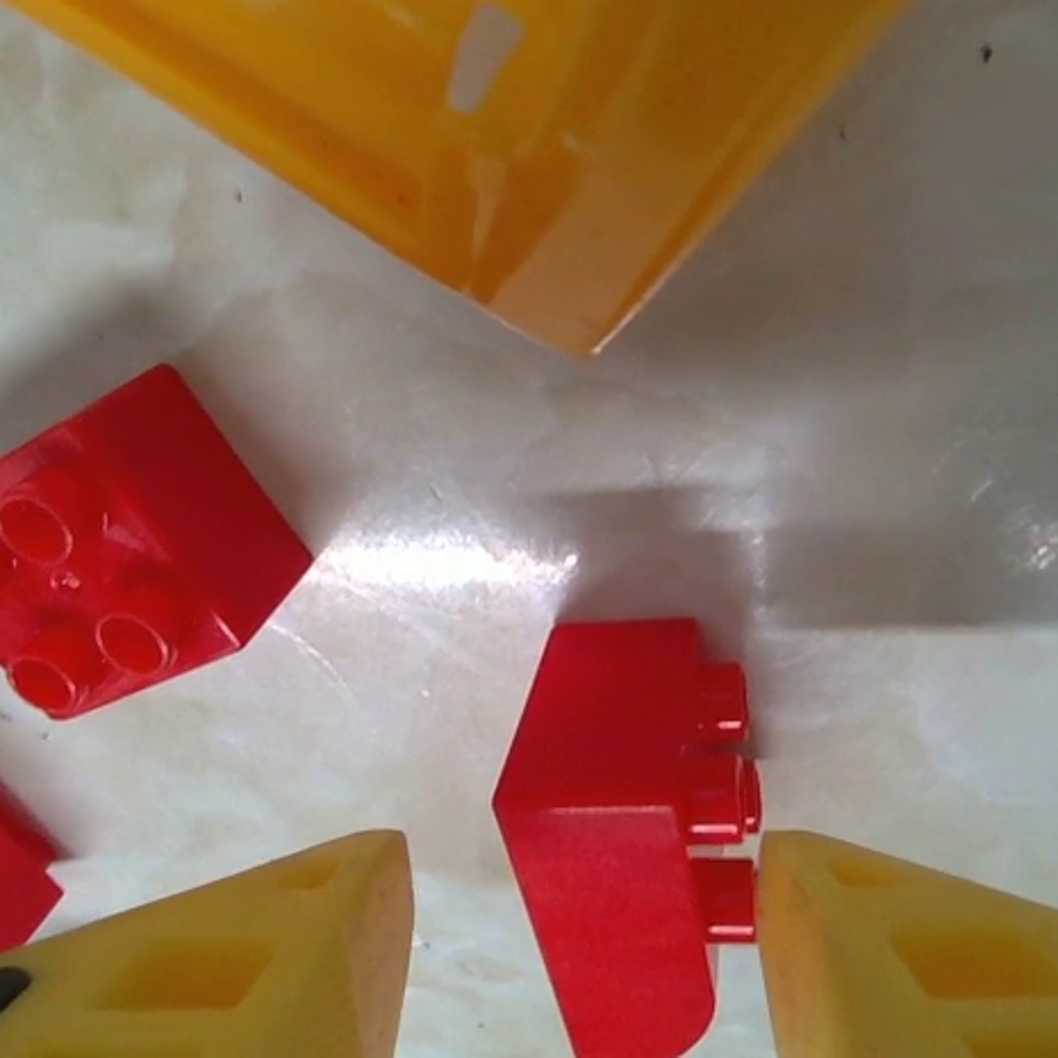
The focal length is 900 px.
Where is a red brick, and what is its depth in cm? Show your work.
Position in the image: (617, 854)
Opposite edges: (503, 838), (745, 838)
Span in the image = 745 - 503 = 242 px
Real span ≈ 2.5 cm
Depth = focal length * real span / span in the image = 900 * 2.5 / 242 = 9.3 cm
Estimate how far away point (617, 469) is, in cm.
10.3
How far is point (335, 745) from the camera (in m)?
0.14
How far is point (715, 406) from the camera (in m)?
0.10
